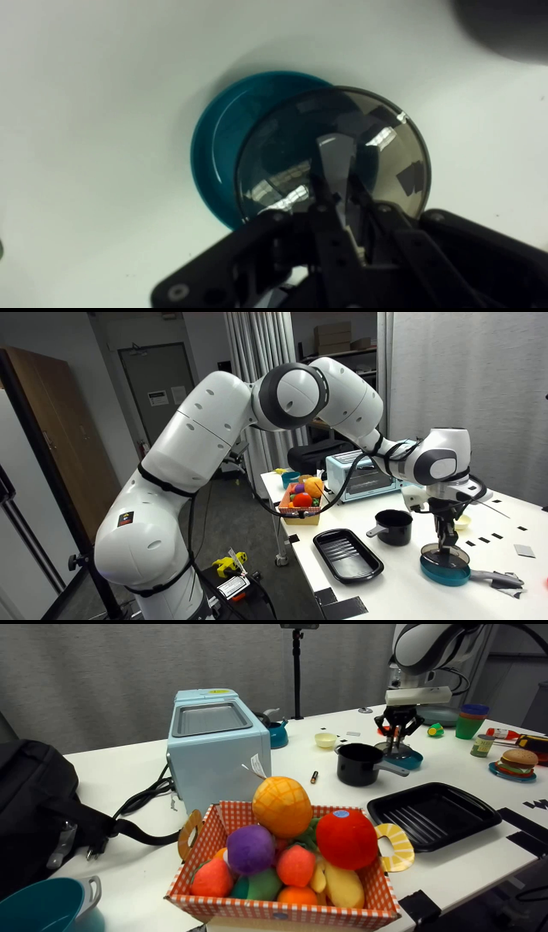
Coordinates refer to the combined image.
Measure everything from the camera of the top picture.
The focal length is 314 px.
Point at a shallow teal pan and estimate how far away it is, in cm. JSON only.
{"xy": [216, 141], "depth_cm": 21.5}
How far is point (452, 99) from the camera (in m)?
0.197
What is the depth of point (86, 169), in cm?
23.2
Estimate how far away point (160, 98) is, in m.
0.209
